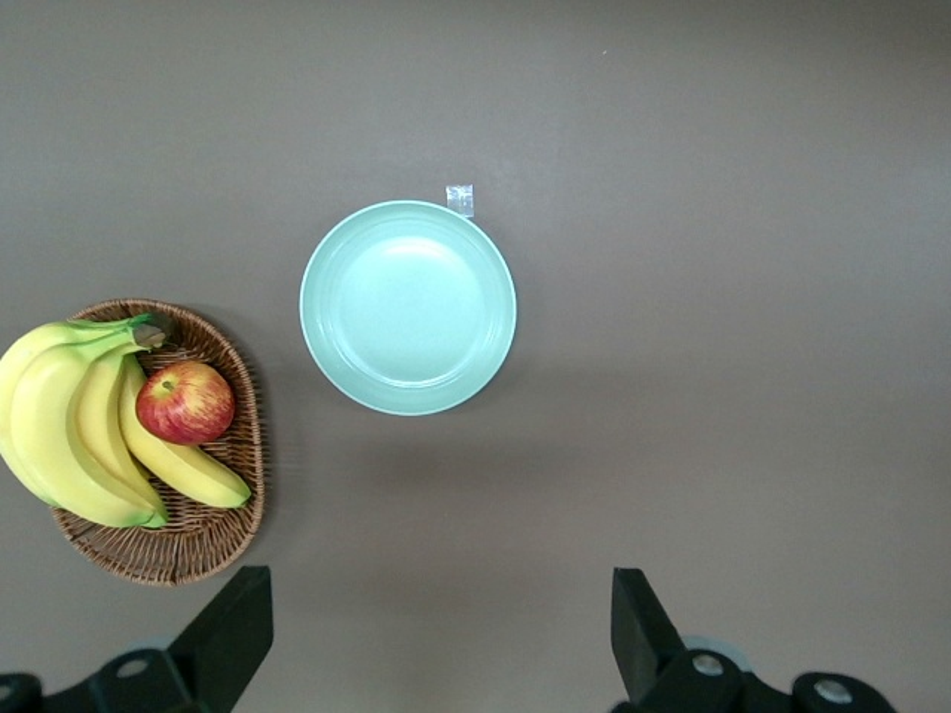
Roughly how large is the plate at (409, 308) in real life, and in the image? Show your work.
True span ≈ 19.9 cm
Opposite edges: (299, 308), (516, 308)
Span in the image = 516 - 299 = 217 px
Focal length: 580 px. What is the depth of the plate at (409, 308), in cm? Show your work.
Distance from the camera = focal length · true span / span in the image = 580 · 19.9 / 217 = 53.2 cm
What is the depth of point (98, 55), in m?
0.515
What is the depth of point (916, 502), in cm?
60.3
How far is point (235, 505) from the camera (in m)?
0.545
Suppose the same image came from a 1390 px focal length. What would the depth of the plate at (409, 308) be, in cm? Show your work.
Distance from the camera = focal length · true span / span in the image = 1390 · 19.9 / 217 = 127.5 cm
